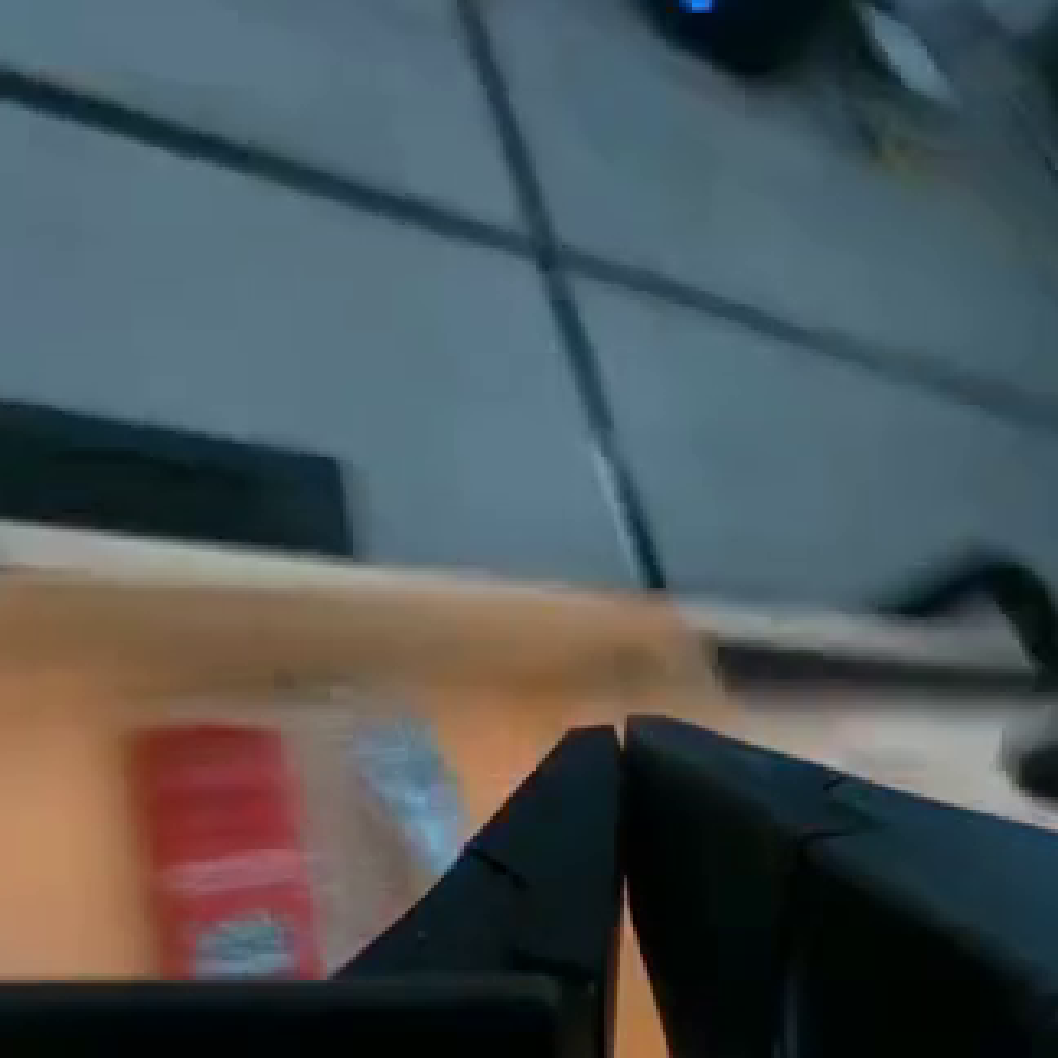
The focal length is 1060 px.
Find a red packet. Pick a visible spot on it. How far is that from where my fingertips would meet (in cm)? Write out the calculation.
Where the fingertips would meet: at (617, 773), depth: about 11.0 cm
Red packet: at (217, 791), depth: about 30.4 cm
Forward = object depth - fingertip depth = 30.4 - 11.0 = 19.4 cm
Right of the fingertips: about -9.7 cm
Down from the fingertips: about 4.0 cm
Straight-line distance = sqrt(forward^2 + right^2 + down^2) = sqrt(19.4^2 + (-9.7)^2 + 4.0^2) = 22.1 cm
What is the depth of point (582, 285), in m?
2.06
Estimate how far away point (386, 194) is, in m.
1.90
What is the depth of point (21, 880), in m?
0.27
